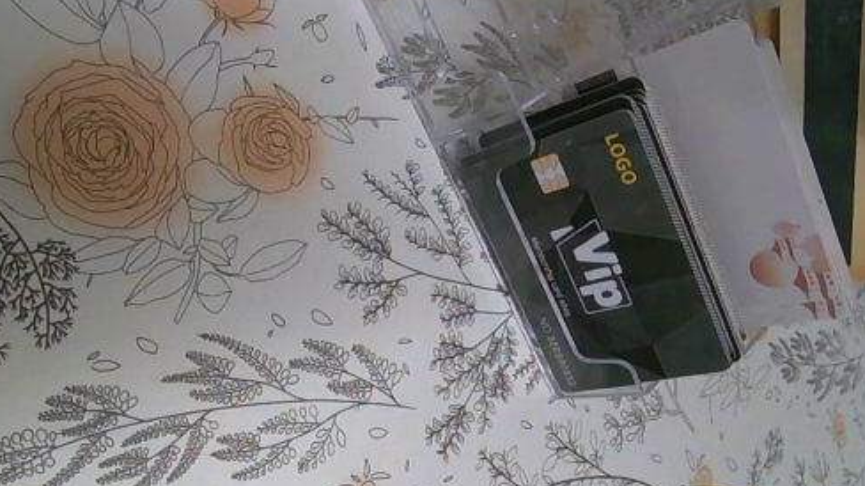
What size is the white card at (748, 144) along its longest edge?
9.2 cm
